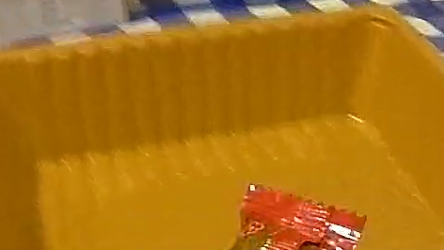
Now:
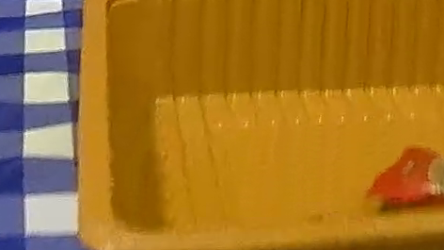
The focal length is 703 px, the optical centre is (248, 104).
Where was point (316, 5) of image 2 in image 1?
[191, 51]
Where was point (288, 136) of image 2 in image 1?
[172, 190]
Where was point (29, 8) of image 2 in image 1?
out of view
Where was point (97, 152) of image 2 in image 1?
out of view
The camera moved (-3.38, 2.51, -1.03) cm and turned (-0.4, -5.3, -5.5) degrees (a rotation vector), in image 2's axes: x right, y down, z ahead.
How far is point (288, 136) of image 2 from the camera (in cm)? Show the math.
Match in image 1: (172, 190)
Lens distortion: small
Without the rotation = (172, 190) rotated by (0.4, 5.3, 5.5) degrees = (230, 180)
Shift in x = 230 − 288 = -58 px
Pixels from centre = 230 − 248 = -18 px
Depth = (focal length × move right − pixels from centre × move ahead) ÷ shift = (703 × (-3.38) − (-18) × (-1.03)) ÷ (-58) = (-2376.14 − 18.54) ÷ (-58) = -2394.68 ÷ (-58) = 41.3 cm
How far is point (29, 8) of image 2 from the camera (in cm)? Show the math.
Match in image 1: out of view, so can't triangulate
Estimated depth ≈ 50.5 cm
